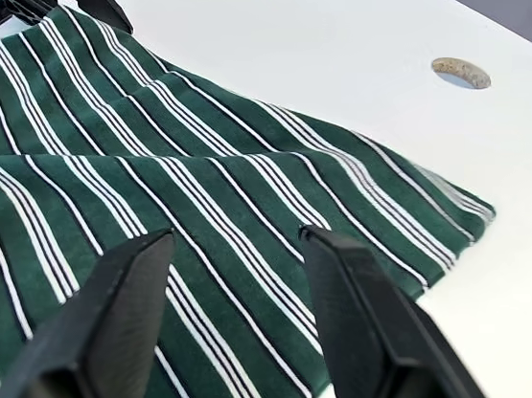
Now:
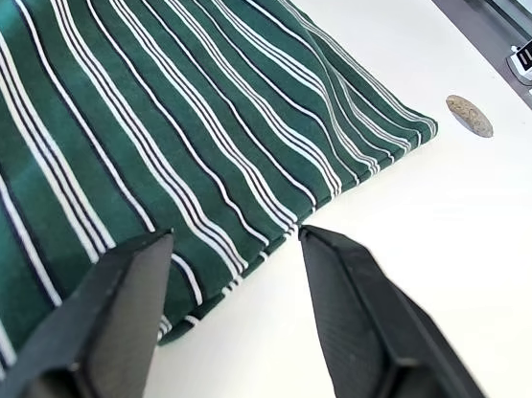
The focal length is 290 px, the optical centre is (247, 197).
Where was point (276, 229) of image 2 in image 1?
moved
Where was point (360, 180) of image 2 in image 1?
moved
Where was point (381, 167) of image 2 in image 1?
moved
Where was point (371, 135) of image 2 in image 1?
moved
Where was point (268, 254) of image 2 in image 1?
moved
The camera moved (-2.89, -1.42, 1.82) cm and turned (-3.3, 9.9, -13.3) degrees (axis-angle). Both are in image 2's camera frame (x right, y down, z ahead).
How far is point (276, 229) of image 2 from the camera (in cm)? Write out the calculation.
Same point in image 1: it moved, so can't triangulate
Estimated depth ~ 14.8 cm
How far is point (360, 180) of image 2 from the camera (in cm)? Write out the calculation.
Same point in image 1: it moved, so can't triangulate
Estimated depth ~ 19.1 cm
